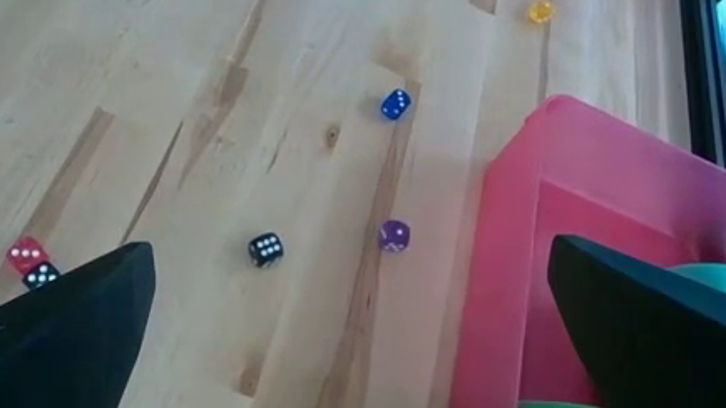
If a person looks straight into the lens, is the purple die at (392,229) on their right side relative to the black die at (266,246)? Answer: no
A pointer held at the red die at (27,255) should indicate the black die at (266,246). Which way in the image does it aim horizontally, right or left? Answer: right
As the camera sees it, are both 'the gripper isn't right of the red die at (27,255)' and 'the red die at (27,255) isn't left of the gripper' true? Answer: no
